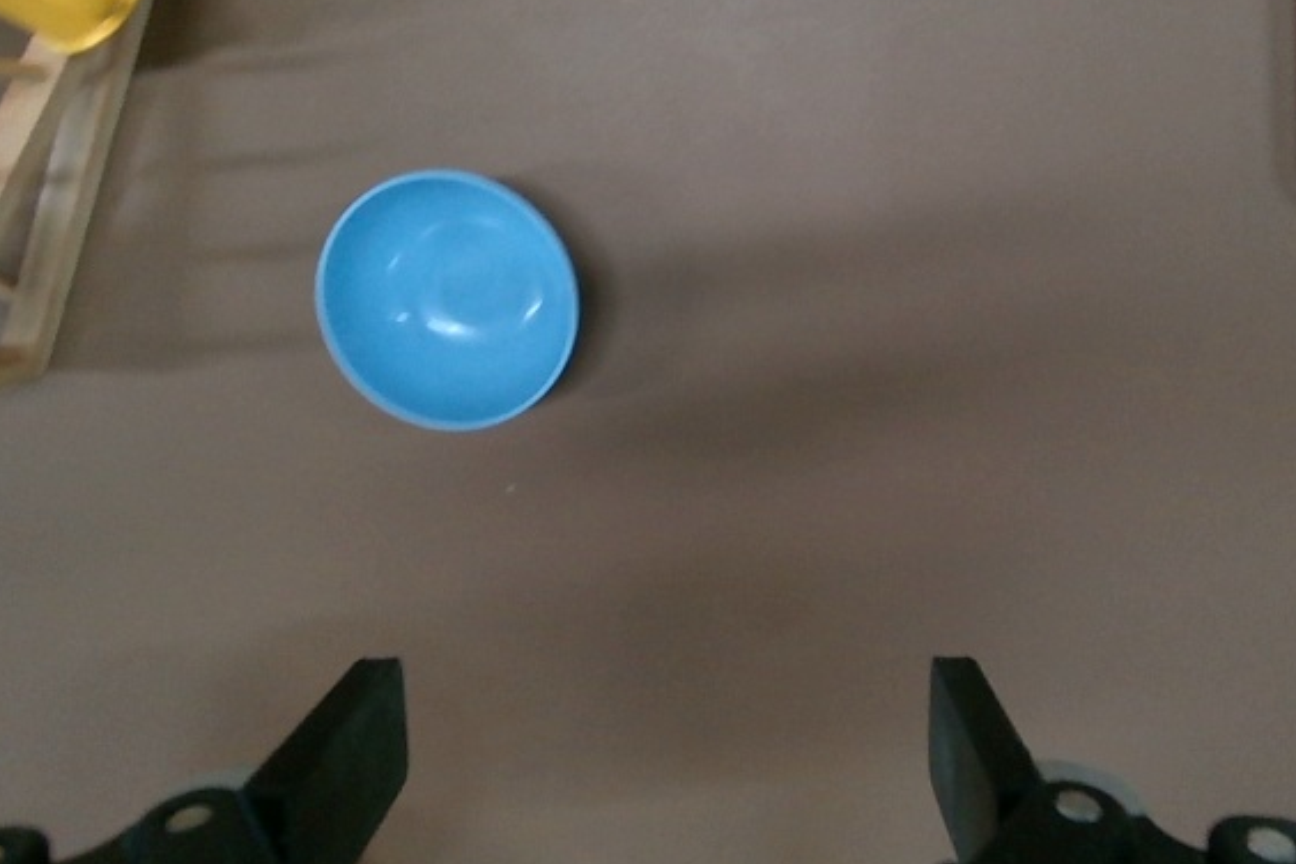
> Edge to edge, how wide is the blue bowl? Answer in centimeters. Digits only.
13.2
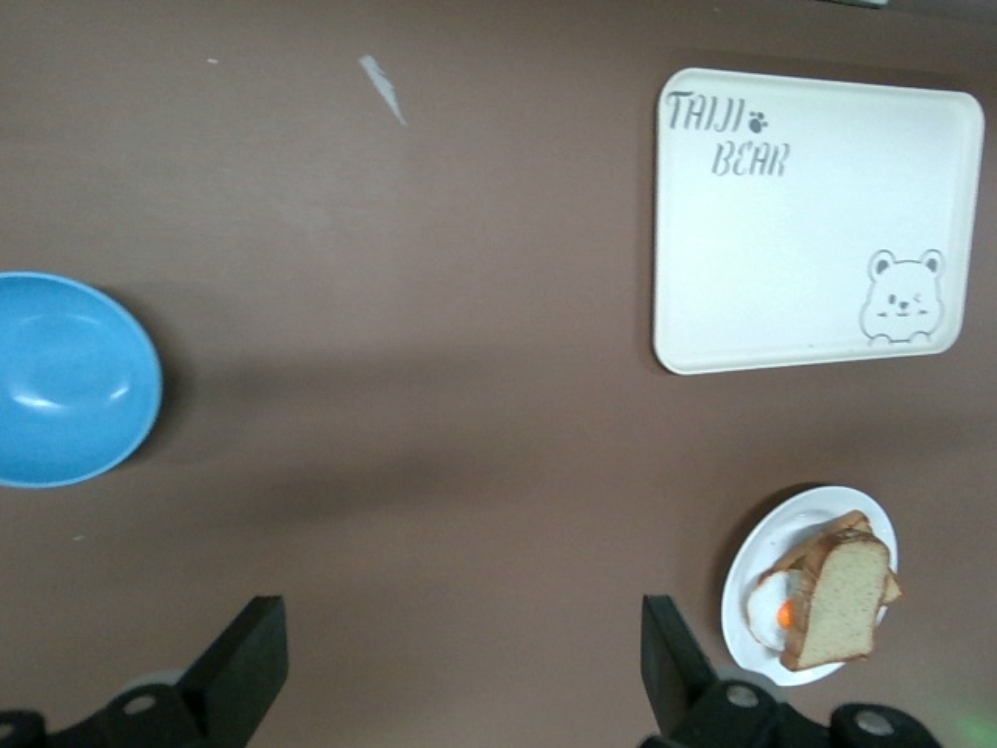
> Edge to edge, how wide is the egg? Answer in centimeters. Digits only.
4.7
